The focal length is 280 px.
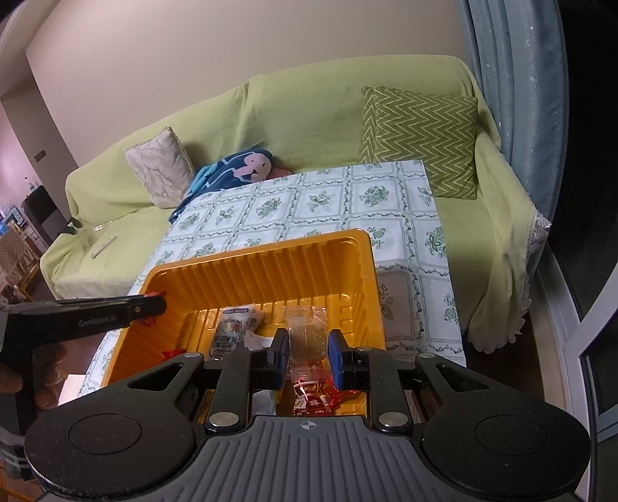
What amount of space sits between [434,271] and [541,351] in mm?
933

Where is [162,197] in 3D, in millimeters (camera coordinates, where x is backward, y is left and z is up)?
(-1349, 765, 368)

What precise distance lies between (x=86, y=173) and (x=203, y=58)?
126.0 centimetres

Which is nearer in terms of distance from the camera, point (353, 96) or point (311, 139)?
point (353, 96)

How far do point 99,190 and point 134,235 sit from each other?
0.668 m

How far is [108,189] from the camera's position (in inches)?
62.50

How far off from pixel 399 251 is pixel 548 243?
112.2cm

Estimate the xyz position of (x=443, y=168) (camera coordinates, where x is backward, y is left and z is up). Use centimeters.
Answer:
(-86.1, -45.5, 33.5)

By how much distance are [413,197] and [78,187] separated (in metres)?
2.349

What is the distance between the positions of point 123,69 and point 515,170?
204.4 cm

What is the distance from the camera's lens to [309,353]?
0.419ft

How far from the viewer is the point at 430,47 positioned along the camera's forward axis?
0.877m

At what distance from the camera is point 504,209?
660 millimetres

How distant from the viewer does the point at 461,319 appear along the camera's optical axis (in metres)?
0.817

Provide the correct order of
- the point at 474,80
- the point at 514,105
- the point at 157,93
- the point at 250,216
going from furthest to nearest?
the point at 157,93, the point at 474,80, the point at 514,105, the point at 250,216

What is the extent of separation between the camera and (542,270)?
37.62 inches

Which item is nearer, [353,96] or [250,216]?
[250,216]

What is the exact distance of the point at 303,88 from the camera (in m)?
0.974

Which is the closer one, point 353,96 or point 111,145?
point 353,96

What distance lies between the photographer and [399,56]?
0.865 meters

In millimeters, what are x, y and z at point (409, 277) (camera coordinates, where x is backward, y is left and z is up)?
(-310, -113, -12)

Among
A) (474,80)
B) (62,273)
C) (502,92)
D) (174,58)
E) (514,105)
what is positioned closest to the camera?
(514,105)

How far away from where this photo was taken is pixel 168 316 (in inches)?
12.96
